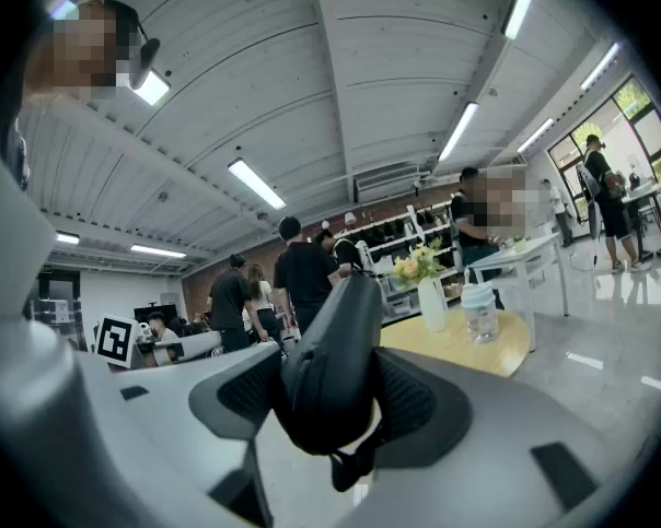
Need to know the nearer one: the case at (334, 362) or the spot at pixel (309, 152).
The case at (334, 362) is nearer.
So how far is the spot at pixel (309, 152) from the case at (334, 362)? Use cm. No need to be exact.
My estimate is 276 cm.
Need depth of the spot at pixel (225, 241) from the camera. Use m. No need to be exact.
Close to 3.94 m.
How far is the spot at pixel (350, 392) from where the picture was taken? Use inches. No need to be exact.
3 in from the camera.
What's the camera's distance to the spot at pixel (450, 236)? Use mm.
About 2731 mm from the camera.
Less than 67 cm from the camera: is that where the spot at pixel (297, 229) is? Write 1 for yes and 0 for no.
0
